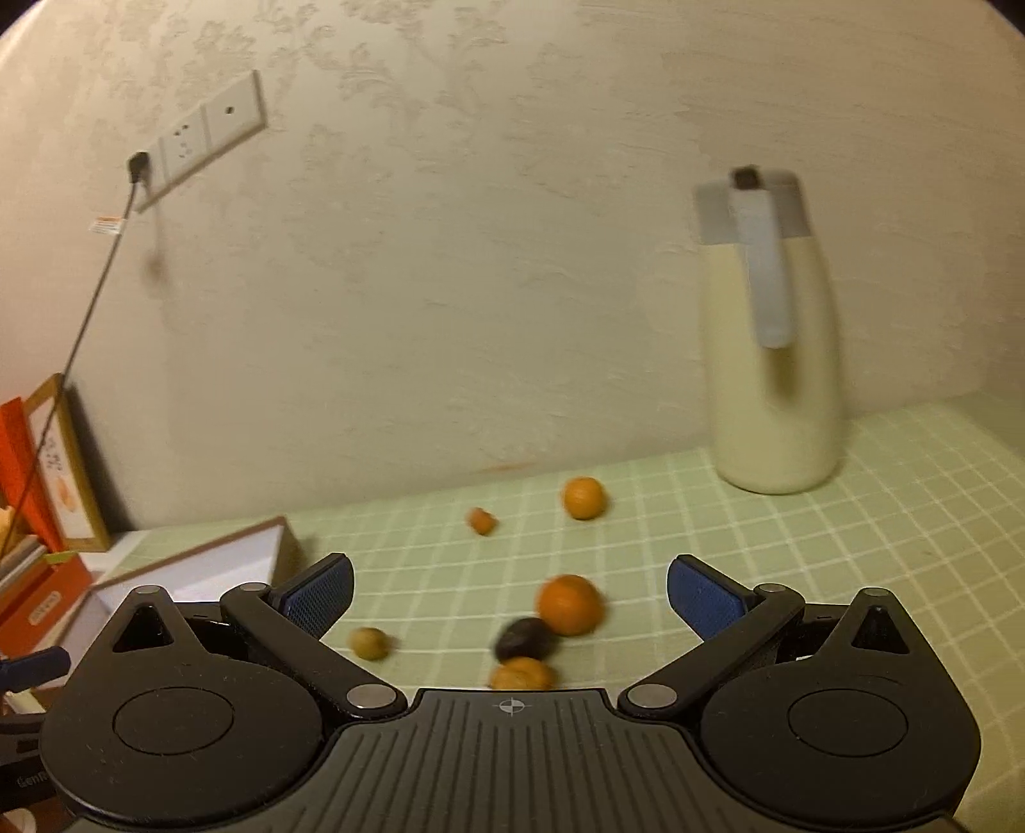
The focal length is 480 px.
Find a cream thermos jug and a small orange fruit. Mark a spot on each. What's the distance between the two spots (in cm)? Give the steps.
Cream thermos jug: at (767, 296), depth ≈ 27.2 cm
Small orange fruit: at (571, 605), depth ≈ 28.9 cm
Gap across the image ≈ 23.6 cm
Depth gap = 28.9 - 27.2 = 1.7 cm
Total distance = √(gap across the image² + depth gap²) = √(23.6² + 1.7²) = 23.7 cm
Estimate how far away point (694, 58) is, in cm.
33.9
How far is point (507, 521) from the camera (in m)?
0.455
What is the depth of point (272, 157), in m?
0.433
